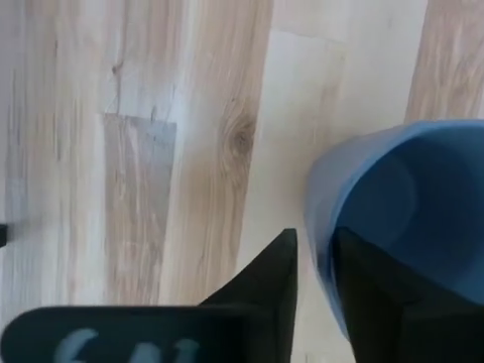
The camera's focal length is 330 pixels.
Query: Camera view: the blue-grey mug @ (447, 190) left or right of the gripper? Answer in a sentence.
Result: With the gripper as reference, the blue-grey mug @ (447, 190) sits to the right.
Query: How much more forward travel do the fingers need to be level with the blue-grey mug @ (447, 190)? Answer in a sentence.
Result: Along the gripper's pointing direction, the blue-grey mug @ (447, 190) lies ahead of the fingertips by 0.060 m.
